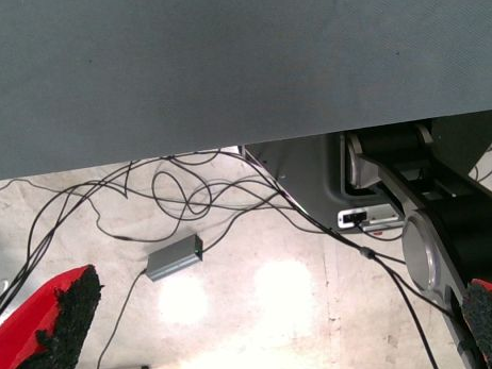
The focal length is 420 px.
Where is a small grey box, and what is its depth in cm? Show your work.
Position in the image: (184, 253)
Opposite edges: (147, 269), (202, 245)
Apparent size = √((202 − 147)² + (269 − 245)²) = 60 px
Physical size ≈ 20.8 cm
Distance from the camera = focal length × physical size ÷ apparent size = 420 × 20.8 ÷ 60 = 145.6 cm
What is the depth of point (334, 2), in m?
0.196
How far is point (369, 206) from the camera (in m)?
0.988
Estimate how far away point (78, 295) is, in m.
0.085
